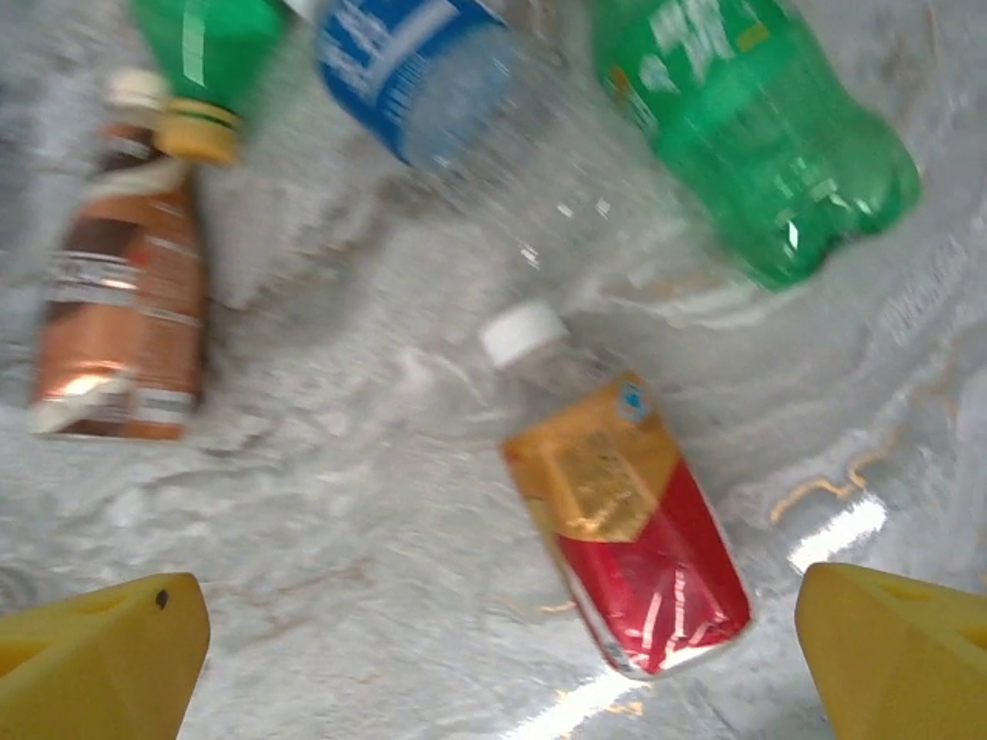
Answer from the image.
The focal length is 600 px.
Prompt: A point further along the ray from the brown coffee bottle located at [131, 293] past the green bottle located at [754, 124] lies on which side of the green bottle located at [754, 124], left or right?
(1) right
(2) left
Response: 1

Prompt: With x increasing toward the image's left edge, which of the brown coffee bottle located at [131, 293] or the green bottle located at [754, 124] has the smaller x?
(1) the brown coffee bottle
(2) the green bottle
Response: 2

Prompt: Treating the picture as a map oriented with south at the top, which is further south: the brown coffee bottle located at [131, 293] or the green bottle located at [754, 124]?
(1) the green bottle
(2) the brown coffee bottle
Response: 1

